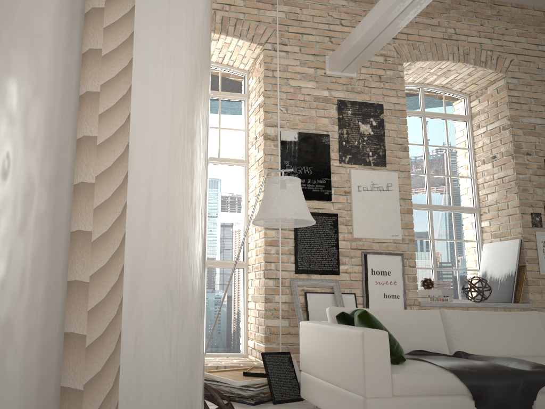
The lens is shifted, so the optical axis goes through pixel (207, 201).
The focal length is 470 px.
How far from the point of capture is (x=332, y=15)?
5782 millimetres

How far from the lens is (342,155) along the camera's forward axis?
5441mm

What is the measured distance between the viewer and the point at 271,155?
17.4 ft

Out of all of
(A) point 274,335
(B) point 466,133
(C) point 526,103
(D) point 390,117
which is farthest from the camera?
(B) point 466,133

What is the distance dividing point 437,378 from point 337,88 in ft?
11.9

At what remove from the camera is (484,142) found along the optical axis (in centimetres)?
638

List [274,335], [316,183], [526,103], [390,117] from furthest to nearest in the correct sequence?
[526,103] > [390,117] > [316,183] > [274,335]

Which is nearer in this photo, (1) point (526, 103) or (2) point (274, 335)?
(2) point (274, 335)

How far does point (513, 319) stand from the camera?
13.1ft

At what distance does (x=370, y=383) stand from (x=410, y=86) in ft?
16.3

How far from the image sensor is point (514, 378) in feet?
9.86

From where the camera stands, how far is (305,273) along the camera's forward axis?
5085 millimetres

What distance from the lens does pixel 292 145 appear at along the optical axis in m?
5.34

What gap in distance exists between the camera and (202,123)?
0.20 m

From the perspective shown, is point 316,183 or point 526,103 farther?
point 526,103

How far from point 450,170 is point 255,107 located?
293cm

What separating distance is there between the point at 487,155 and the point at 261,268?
11.8 feet

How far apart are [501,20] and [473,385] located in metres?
5.31

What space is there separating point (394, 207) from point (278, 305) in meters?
1.77

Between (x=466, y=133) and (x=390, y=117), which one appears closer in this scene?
(x=390, y=117)

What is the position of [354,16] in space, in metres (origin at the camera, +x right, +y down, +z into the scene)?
(1.81, -2.28, 5.84)

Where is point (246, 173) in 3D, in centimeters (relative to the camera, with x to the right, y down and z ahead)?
(49, -35, 590)

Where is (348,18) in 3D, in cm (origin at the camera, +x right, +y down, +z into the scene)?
(174, -224, 582)
